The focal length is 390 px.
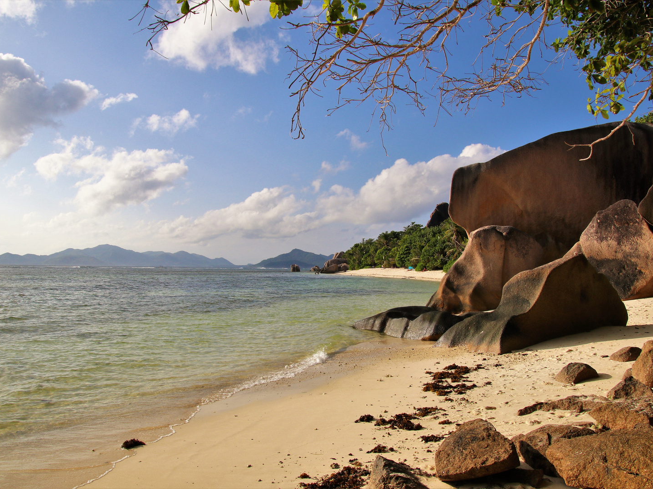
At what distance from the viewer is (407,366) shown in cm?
675

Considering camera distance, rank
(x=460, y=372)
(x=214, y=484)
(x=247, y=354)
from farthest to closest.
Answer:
(x=247, y=354) → (x=460, y=372) → (x=214, y=484)

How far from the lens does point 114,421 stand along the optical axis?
4.86 metres

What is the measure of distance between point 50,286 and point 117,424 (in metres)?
33.5

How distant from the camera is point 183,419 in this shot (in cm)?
486

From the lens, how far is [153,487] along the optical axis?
3.22 meters

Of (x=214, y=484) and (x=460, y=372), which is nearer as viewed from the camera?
(x=214, y=484)

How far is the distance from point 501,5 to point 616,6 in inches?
88.1

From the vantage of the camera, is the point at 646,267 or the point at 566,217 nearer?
the point at 646,267

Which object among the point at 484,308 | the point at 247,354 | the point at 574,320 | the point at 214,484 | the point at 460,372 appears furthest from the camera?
the point at 484,308

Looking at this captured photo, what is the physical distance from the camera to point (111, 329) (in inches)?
453

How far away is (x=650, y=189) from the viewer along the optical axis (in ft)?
31.3

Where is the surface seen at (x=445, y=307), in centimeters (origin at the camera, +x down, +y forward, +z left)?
(189, 1174, -356)

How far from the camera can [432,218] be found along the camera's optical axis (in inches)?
2394

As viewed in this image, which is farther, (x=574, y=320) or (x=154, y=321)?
(x=154, y=321)

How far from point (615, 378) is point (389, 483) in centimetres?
343

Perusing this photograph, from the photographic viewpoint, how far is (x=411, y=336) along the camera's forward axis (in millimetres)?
10063

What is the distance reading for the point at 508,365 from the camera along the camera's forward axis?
581 centimetres

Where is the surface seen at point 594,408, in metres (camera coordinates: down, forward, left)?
(1.19, 2.82, -1.94)

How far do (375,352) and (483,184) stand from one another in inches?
305

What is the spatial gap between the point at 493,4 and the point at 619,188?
11.1m

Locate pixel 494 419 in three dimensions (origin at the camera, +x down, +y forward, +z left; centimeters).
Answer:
(164, 367, -157)

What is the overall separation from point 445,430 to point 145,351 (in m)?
7.23
